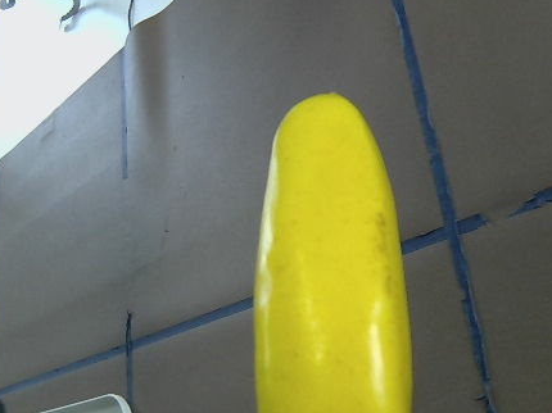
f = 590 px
* **pixel 225,358 range from camera (cm):** 53.8
* **pixel 498,258 range from camera (cm):** 37.8
* **pixel 249,55 range from camera (cm):** 61.0
* **pixel 324,78 range from camera (cm):** 52.7
* **pixel 520,217 range from camera (cm):** 37.3
